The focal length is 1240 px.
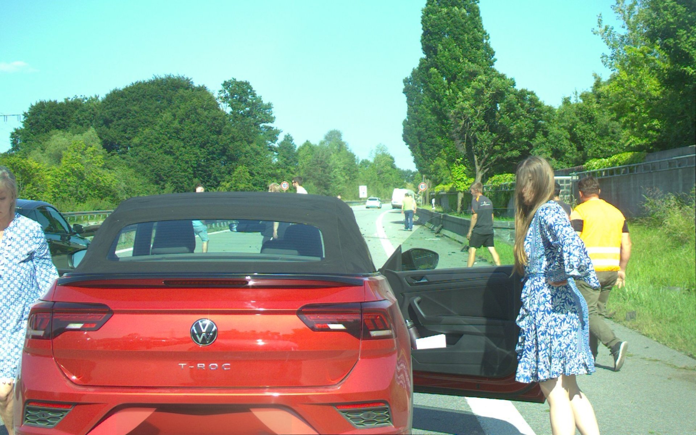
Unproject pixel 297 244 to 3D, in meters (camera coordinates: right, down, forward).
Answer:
(-0.20, 0.13, 5.20)

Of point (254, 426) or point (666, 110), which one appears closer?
point (254, 426)

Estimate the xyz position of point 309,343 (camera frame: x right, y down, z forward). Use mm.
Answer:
(-149, 534, 5102)

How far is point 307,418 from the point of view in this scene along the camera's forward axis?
5015 millimetres

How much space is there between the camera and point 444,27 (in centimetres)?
6207

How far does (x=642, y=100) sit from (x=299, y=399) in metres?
35.5

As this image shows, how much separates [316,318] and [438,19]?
192ft

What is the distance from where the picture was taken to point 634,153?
42.3 m

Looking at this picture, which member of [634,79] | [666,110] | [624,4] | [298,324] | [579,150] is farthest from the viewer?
[579,150]

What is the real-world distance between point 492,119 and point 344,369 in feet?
155

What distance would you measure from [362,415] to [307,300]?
53cm

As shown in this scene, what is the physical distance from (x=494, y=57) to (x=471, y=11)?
2610 millimetres

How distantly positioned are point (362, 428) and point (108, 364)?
108 centimetres

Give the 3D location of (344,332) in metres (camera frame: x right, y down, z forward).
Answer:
(-0.01, 0.49, 5.14)

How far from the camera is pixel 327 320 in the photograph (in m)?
5.11

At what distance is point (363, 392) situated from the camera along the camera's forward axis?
507cm

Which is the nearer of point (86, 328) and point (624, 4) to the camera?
point (86, 328)

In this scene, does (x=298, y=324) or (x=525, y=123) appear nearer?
(x=298, y=324)

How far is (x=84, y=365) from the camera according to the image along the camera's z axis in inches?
201

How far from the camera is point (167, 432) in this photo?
200 inches

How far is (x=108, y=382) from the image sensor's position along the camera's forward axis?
5.12 meters

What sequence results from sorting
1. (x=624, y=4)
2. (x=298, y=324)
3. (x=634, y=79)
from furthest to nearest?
(x=624, y=4), (x=634, y=79), (x=298, y=324)

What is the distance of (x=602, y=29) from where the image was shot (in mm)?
41850
